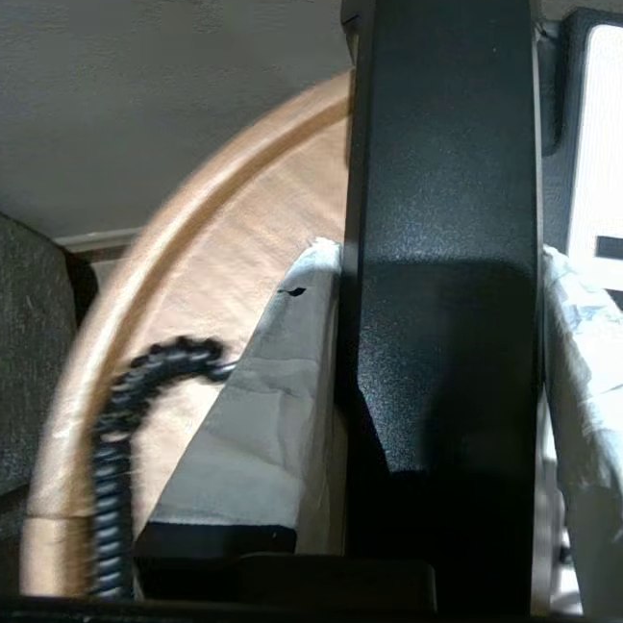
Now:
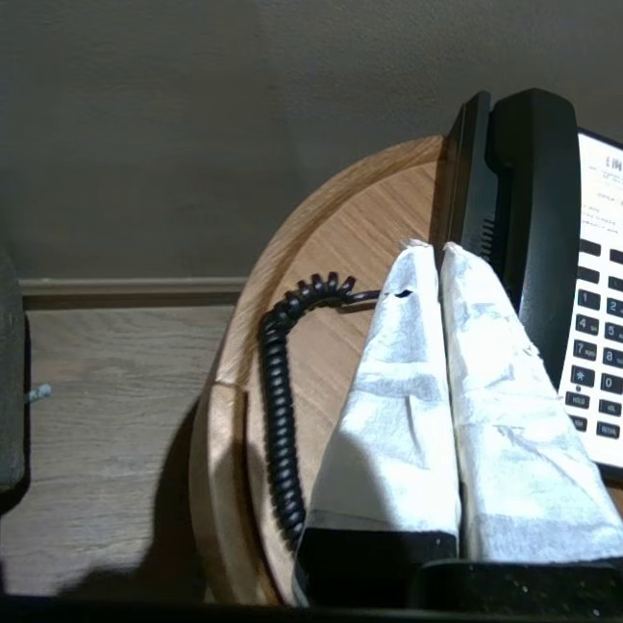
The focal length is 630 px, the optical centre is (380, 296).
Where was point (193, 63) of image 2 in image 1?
[40, 4]
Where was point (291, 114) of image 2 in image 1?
[224, 36]
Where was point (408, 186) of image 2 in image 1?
[325, 157]
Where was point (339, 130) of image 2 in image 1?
[305, 41]
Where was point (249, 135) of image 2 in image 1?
[187, 71]
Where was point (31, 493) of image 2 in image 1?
hidden
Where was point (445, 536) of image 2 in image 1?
on the gripper
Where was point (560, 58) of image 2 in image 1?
out of view
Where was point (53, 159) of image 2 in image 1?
out of view
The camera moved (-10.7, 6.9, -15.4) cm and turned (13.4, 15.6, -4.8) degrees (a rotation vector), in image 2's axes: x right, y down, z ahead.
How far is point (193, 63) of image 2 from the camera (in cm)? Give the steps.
Match in image 1: (40, 4)
Lens distortion: small
With the camera's turn undone = (40, 4) rotated by (-13.4, -15.6, 4.8) degrees = (-154, 93)
Shift in x = -154 - 193 = -347 px
Pixels from centre = -154 - 380 = -534 px
Depth = (focal length · move right - pixels from centre · move ahead) / shift = (630 · (-10.7) - (-534) · (-15.4)) / (-347) = (-6741 - 8223.6) / (-347) = -14964.6 / (-347) = 43.1 cm
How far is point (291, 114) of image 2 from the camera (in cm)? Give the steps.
Match in image 1: (224, 36)
Lens distortion: small
With the camera's turn undone = (224, 36) rotated by (-13.4, -15.6, 4.8) degrees = (61, 159)
Shift in x = 61 - 291 = -230 px
Pixels from centre = 61 - 380 = -319 px
Depth = (focal length · move right - pixels from centre · move ahead) / shift = (630 · (-10.7) - (-319) · (-15.4)) / (-230) = (-6741 - 4912.6) / (-230) = -11653.6 / (-230) = 50.7 cm
